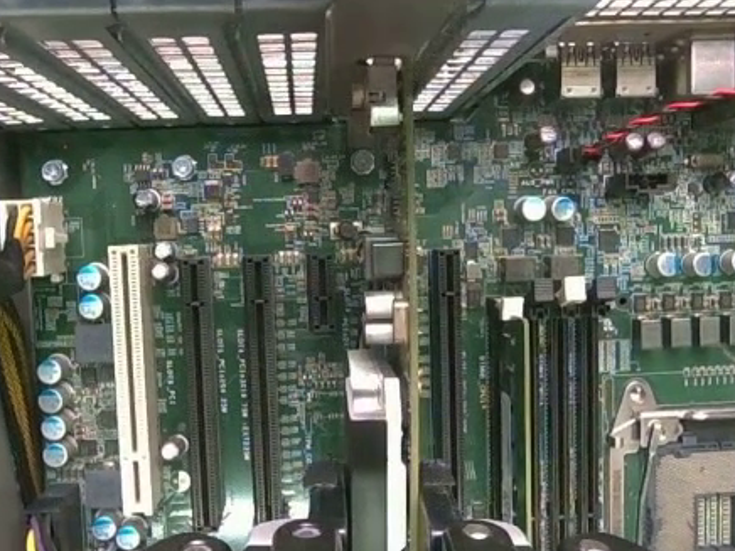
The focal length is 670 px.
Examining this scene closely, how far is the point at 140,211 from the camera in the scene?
0.21m

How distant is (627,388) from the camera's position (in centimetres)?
23.3

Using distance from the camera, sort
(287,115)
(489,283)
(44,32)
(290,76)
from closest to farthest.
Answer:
(44,32), (290,76), (287,115), (489,283)

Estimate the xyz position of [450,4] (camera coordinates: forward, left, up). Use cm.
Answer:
(11.6, -1.4, 4.7)

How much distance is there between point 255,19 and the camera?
0.12 m

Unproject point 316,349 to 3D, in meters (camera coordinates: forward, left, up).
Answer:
(0.223, 0.017, -0.025)

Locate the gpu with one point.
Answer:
(381, 422)

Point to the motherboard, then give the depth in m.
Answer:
(616, 203), 0.230 m

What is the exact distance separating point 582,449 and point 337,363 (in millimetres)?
90

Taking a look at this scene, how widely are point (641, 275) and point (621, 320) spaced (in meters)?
0.02

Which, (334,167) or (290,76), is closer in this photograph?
(290,76)

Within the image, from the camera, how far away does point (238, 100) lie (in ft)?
0.59

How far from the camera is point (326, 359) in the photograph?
0.734 feet

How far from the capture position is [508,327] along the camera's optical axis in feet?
0.69

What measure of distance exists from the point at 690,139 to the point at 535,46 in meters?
0.12

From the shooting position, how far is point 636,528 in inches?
9.12

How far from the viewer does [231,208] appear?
0.717ft

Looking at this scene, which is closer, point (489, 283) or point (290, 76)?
point (290, 76)
